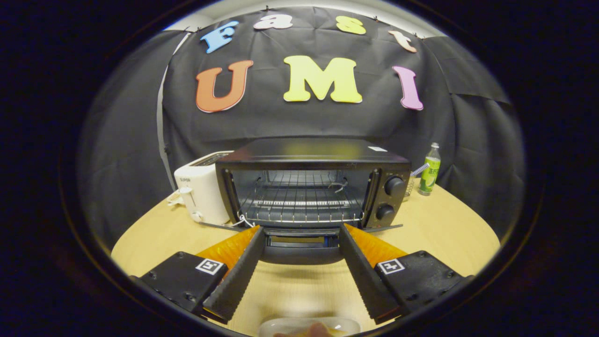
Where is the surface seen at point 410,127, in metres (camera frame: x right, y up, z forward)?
(0.543, 0.275, 0.599)

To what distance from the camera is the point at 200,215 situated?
0.292 metres

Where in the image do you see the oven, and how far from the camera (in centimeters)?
(311, 182), 45.9 centimeters

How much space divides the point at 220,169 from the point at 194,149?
57.7 centimetres

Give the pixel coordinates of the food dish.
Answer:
[306, 324]

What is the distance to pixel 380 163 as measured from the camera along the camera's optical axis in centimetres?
21.6

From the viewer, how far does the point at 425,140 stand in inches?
24.33

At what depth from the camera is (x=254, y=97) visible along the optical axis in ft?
1.831

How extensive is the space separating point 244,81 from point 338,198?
2.210 ft

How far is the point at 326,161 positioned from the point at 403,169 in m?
0.133

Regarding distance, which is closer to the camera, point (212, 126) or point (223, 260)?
point (223, 260)

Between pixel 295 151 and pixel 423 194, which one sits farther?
pixel 423 194

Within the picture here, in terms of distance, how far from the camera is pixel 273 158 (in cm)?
22.8

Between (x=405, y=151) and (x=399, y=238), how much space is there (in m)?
0.570

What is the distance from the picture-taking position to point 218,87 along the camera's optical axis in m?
0.526

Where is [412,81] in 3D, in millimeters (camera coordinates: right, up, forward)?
(583, 573, 499)

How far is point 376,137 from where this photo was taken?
62.1 centimetres

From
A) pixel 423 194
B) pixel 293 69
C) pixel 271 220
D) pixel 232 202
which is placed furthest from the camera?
pixel 293 69

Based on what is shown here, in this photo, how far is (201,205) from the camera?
281 millimetres
